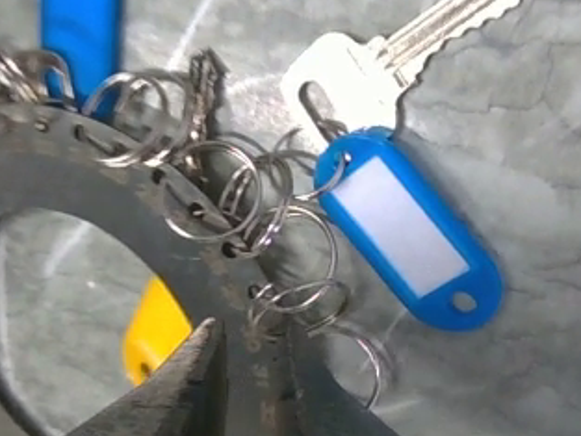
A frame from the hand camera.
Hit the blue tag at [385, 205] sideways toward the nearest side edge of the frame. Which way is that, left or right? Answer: Right
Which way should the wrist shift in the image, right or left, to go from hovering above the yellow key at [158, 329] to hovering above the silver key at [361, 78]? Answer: Right
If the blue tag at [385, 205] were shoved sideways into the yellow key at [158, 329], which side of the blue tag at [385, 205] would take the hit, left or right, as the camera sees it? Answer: Left
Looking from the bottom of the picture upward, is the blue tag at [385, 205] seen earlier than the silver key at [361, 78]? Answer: Yes
